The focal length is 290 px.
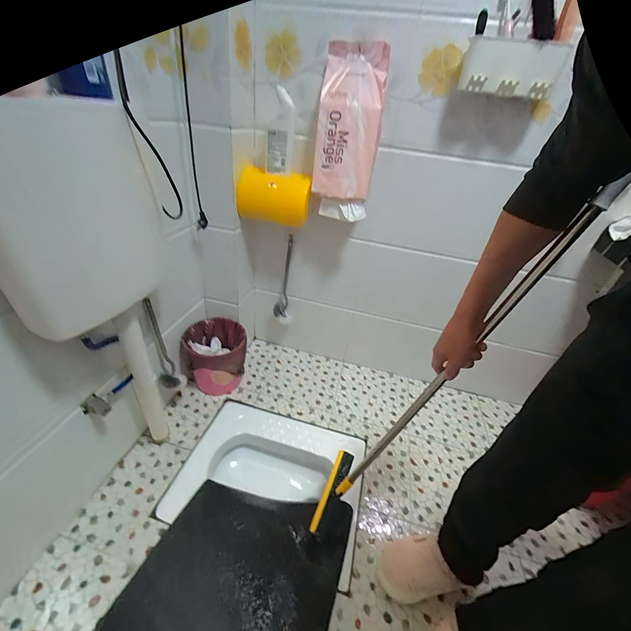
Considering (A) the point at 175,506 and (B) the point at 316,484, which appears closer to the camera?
(A) the point at 175,506

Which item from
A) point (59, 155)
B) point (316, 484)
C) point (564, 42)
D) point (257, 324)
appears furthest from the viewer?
point (257, 324)

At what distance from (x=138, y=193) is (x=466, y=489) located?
3.289 feet

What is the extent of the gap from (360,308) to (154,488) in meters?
0.921

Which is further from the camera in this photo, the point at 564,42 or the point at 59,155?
the point at 564,42

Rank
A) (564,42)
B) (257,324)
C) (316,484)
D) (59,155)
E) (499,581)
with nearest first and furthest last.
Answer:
(59,155) → (564,42) → (499,581) → (316,484) → (257,324)

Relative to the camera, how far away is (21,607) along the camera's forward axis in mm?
618

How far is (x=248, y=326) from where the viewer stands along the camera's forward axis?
4.408ft

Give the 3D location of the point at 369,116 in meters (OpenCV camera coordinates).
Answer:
(0.158, -0.581, 0.861)

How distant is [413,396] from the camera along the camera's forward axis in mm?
1259

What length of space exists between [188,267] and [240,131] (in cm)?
47.5

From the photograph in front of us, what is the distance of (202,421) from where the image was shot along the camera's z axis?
1045 millimetres

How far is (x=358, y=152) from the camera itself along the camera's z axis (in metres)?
0.888

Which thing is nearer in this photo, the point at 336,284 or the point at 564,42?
the point at 564,42

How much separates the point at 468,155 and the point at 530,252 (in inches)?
24.72

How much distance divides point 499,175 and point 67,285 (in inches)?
58.07

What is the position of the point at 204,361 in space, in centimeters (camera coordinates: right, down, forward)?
(-37.7, 15.7, 99.8)

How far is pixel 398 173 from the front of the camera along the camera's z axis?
979mm

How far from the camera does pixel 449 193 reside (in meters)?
1.051

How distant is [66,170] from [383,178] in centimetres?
84.6

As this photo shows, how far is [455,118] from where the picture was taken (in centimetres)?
86.5

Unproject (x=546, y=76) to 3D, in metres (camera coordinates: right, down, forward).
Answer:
(0.560, -0.580, 0.718)

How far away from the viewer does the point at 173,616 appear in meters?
0.641
